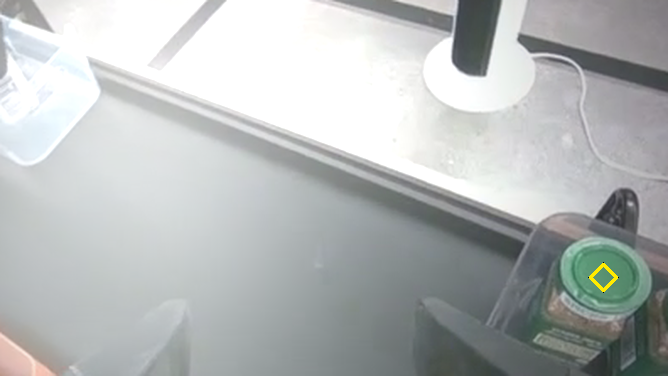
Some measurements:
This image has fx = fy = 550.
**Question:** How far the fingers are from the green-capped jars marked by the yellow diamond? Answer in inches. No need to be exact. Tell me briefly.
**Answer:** approx 10 inches

